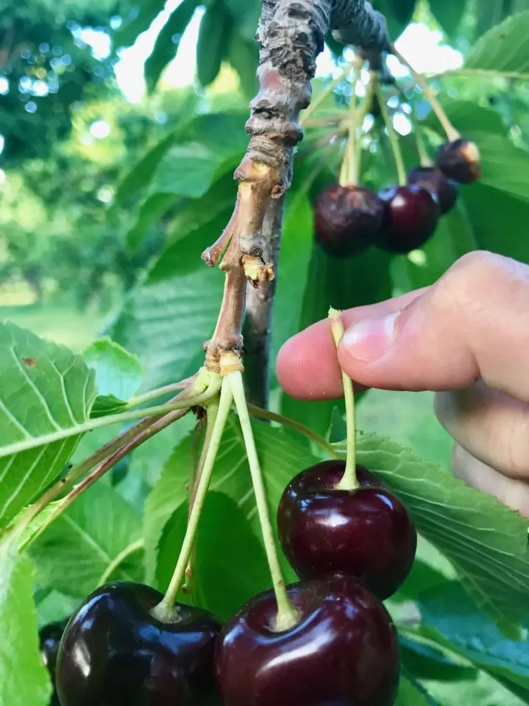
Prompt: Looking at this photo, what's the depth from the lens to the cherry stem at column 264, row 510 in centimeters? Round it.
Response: About 15 centimeters.

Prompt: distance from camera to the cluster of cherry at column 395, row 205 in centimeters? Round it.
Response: About 25 centimeters.

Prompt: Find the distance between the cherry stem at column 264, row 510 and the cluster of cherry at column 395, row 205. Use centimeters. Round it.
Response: About 12 centimeters.

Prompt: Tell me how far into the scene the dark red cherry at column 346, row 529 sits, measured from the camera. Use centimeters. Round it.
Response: About 16 centimeters.

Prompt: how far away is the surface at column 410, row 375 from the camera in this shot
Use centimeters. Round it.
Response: About 20 centimeters.

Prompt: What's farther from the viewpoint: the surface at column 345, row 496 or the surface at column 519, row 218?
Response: The surface at column 519, row 218.

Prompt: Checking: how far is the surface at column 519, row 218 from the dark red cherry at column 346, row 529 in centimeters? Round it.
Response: About 15 centimeters.

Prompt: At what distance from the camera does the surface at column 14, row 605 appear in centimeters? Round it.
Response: About 15 centimeters.

